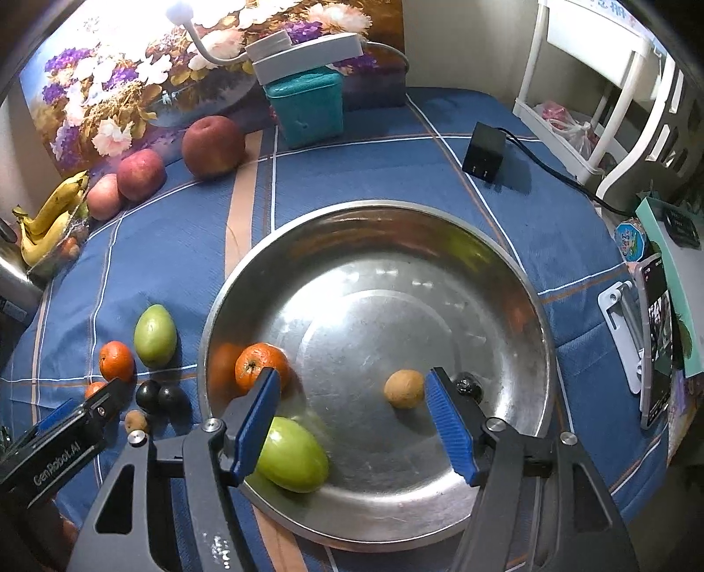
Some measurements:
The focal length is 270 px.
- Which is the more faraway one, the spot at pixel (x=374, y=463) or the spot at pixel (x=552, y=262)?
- the spot at pixel (x=552, y=262)
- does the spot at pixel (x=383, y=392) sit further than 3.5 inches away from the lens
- yes
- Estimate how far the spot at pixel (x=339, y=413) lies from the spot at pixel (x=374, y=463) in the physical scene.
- about 1.6 inches
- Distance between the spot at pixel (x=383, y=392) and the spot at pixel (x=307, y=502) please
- about 3.5 inches
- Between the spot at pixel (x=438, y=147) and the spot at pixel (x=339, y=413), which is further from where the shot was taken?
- the spot at pixel (x=438, y=147)
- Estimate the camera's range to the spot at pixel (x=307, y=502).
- about 5.2 inches
